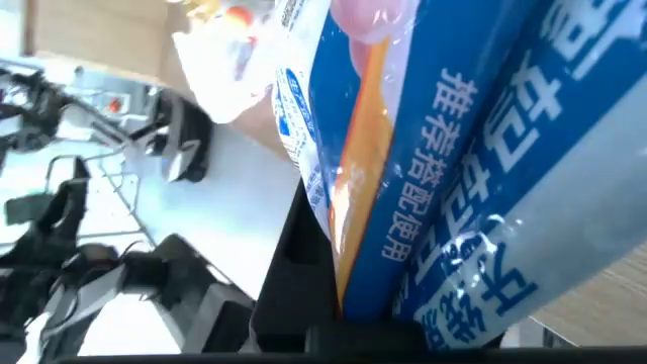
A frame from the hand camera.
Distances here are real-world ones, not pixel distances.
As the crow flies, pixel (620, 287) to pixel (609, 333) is 3.6 centimeters.
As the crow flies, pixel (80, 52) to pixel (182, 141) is 128.0 centimeters.
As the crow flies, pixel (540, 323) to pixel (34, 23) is 95.4 centimeters.
